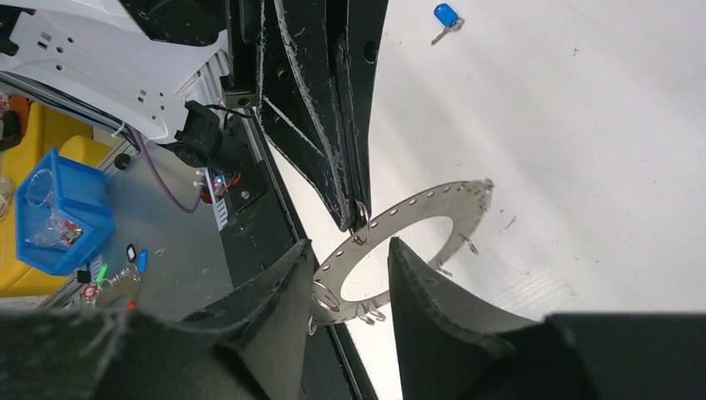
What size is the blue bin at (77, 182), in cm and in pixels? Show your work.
Physical span ≈ 24.5 cm
Edges: (36, 267), (88, 165)
Span in pixels = √((88 - 36)² + (267 - 165)²) = 114 px
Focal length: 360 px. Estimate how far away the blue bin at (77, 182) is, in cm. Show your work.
Depth = focal length × physical span / span in pixels = 360 × 24.5 / 114 = 77.4 cm
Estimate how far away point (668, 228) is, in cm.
32.4
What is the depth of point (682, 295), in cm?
30.7
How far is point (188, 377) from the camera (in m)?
0.044
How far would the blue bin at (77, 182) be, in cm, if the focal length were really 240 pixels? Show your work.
Depth = focal length × physical span / span in pixels = 240 × 24.5 / 114 = 51.6 cm
